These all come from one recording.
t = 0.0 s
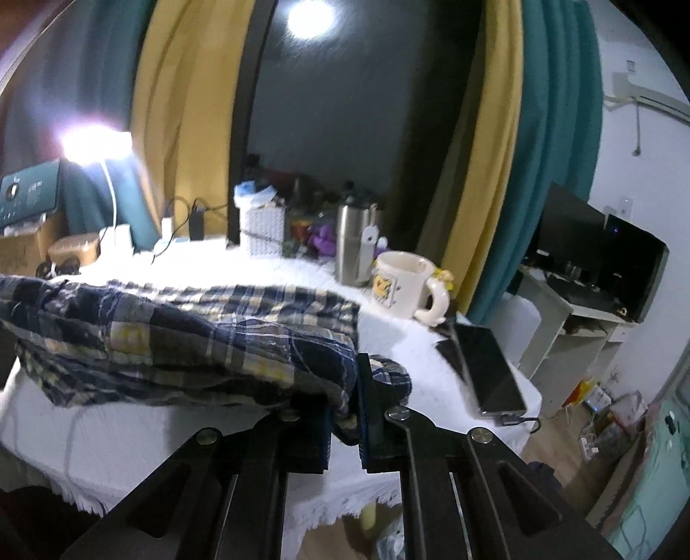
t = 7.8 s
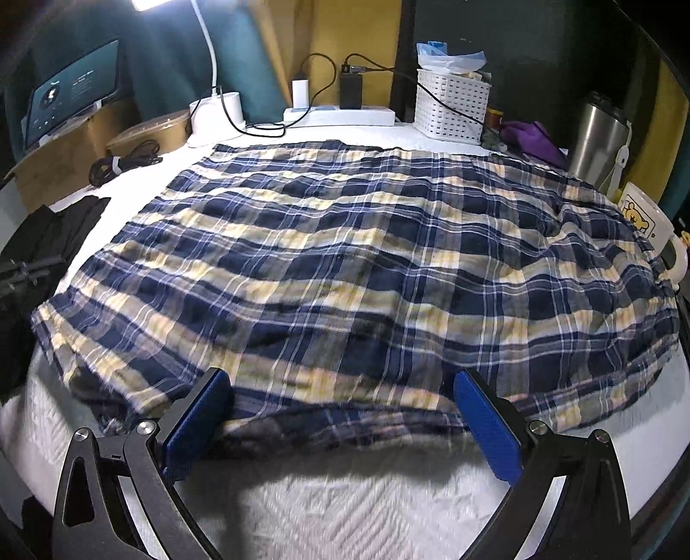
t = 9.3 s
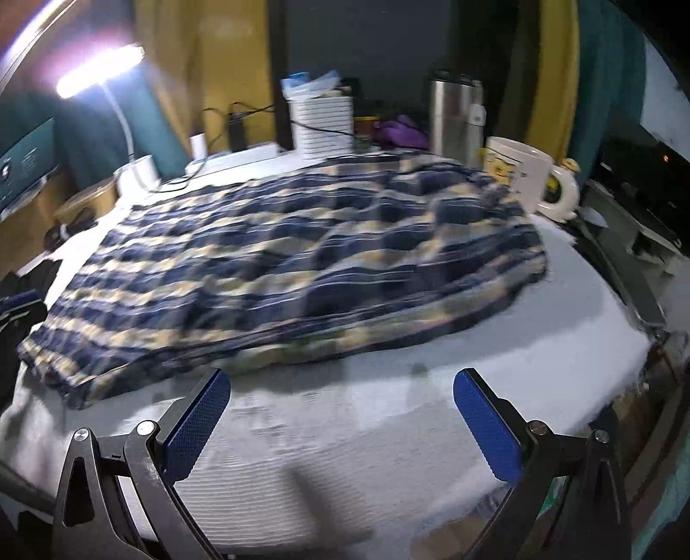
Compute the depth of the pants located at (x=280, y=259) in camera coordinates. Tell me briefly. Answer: About 0.193 metres from the camera.
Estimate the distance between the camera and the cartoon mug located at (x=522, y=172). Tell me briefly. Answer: Approximately 0.247 metres.
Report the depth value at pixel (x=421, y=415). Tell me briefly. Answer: 0.122 metres, roughly.
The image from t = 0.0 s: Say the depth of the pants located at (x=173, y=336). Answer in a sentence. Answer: I'd estimate 0.076 metres.
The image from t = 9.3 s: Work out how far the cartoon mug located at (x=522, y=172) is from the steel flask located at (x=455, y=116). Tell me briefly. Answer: Close to 0.121 metres.
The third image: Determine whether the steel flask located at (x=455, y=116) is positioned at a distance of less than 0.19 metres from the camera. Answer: No
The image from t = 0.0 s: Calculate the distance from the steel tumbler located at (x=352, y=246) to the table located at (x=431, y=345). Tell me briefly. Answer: Best guess: 0.218 metres.
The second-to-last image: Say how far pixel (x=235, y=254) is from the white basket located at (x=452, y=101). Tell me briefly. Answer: Around 0.373 metres.
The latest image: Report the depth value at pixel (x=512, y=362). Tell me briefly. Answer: Depth: 0.137 metres.
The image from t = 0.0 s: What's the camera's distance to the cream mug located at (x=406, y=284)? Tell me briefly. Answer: 0.397 metres, roughly.
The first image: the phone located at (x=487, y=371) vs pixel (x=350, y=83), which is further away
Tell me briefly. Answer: Pixel (x=350, y=83).
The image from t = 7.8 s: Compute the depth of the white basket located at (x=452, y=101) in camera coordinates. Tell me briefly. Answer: Estimated at 0.292 metres.
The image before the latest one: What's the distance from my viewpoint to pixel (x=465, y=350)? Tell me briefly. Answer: Approximately 0.111 metres.
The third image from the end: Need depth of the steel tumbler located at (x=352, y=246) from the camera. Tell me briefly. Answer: 0.464 metres or so.
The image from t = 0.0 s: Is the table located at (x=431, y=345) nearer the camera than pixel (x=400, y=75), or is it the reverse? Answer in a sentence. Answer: The table located at (x=431, y=345) is nearer.
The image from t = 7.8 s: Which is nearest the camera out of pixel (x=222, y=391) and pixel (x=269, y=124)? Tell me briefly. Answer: Pixel (x=222, y=391).
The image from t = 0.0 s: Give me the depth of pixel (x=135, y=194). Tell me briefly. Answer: Roughly 0.443 metres.
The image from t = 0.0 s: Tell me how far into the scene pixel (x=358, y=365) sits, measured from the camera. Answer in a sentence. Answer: It's roughly 0.107 metres from the lens.
